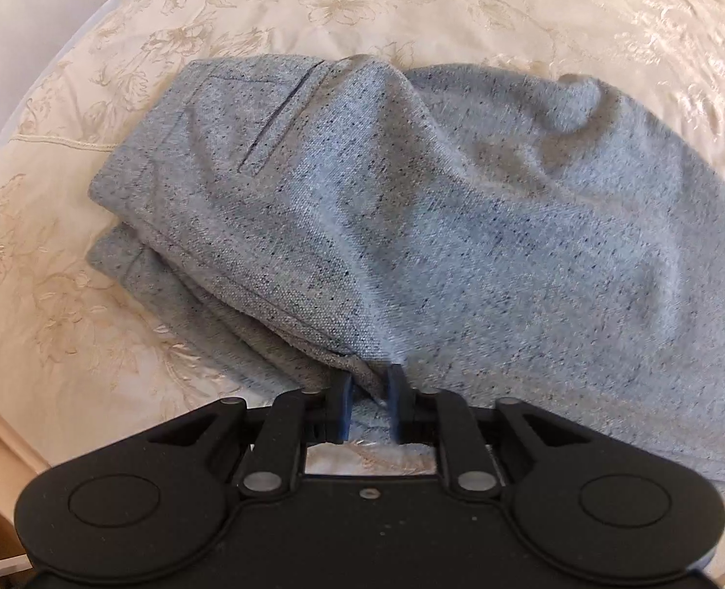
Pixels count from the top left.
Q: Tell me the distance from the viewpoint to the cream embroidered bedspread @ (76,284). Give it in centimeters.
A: 20 cm.
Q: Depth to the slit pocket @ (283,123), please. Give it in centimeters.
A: 18 cm.
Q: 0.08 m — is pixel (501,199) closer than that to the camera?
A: No.
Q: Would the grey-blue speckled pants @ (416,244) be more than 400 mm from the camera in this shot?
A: No.
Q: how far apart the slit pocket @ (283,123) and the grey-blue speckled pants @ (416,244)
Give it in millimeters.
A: 97 mm.
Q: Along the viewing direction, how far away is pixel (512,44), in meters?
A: 0.22 m.
